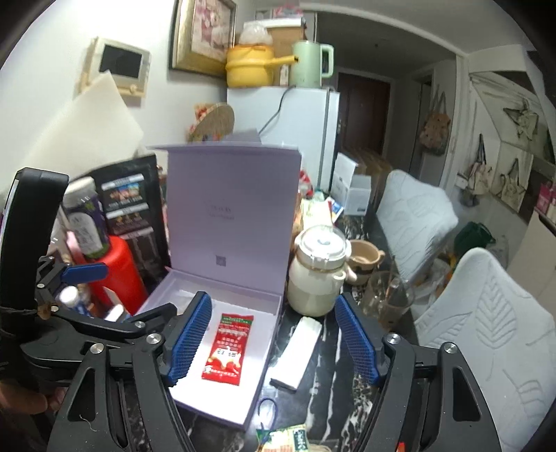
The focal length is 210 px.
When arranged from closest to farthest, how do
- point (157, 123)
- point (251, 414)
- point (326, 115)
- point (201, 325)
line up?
point (201, 325), point (251, 414), point (157, 123), point (326, 115)

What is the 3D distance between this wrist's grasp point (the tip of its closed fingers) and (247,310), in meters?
0.270

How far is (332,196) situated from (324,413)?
0.775m

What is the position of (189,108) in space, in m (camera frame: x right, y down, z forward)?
(-0.335, -0.514, 0.694)

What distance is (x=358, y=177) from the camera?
0.662 metres

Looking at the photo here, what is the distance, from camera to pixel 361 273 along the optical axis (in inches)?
16.36

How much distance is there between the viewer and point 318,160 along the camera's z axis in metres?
0.900

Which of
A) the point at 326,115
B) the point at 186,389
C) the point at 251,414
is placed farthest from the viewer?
the point at 326,115

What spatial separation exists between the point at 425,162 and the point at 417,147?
660 millimetres

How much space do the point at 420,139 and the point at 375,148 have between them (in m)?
1.717

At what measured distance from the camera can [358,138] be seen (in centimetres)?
318.0

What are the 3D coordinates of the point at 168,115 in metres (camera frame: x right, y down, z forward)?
(-0.367, -0.422, 0.588)

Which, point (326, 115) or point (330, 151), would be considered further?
point (330, 151)

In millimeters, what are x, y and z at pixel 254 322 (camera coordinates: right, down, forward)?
(-35, 151, 355)

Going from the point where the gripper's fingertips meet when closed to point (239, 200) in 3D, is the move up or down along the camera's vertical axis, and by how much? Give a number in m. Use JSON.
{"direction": "up", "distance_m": 0.090}

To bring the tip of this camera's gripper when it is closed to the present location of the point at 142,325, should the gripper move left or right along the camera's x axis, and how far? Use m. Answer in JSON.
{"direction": "left", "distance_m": 0.077}

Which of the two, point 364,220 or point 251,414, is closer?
point 251,414

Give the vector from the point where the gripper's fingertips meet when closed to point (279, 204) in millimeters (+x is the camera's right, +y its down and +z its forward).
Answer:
(6, -81, 164)

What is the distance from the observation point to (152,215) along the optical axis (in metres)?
0.351

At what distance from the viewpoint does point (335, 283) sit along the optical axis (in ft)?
1.050

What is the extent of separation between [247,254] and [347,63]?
3.528 m

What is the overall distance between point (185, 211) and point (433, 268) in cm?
193.3

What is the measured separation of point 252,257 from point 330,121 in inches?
29.69

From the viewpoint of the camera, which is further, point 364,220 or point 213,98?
point 213,98

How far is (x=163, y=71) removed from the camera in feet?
1.556

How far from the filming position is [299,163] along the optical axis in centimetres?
26.8

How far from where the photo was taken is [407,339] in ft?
1.050
